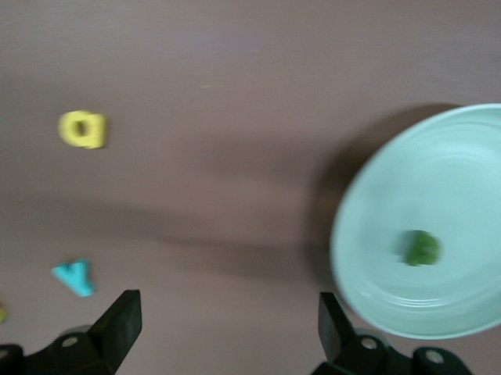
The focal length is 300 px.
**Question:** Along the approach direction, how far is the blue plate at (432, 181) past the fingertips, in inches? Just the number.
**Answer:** 3.1

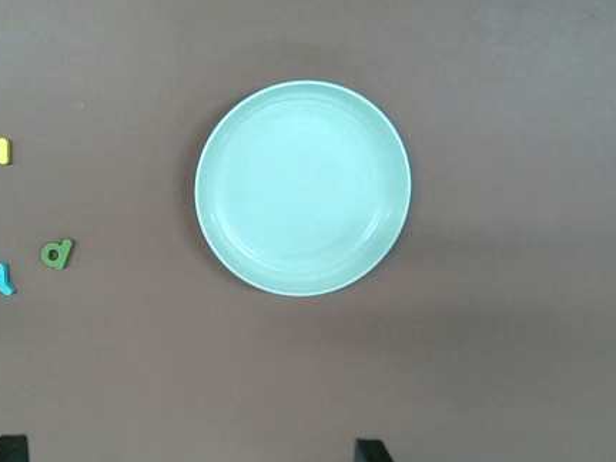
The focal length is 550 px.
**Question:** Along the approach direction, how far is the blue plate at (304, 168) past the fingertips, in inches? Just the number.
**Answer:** 14.6

